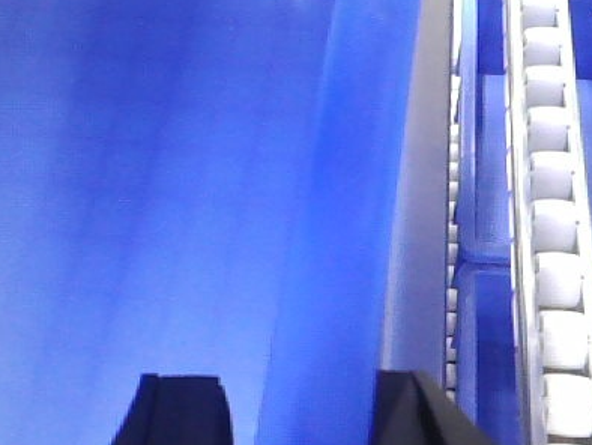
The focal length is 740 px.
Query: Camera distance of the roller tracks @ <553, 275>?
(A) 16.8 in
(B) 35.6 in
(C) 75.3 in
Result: A
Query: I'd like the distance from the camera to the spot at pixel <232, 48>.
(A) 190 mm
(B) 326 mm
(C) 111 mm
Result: B
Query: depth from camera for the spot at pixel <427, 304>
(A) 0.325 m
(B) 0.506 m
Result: A
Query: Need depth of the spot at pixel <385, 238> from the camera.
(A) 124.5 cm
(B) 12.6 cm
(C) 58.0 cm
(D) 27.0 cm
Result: B
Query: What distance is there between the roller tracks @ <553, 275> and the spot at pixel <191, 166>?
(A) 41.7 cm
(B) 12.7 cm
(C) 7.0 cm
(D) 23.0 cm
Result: D
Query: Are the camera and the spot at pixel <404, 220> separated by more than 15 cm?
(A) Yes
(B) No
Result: A
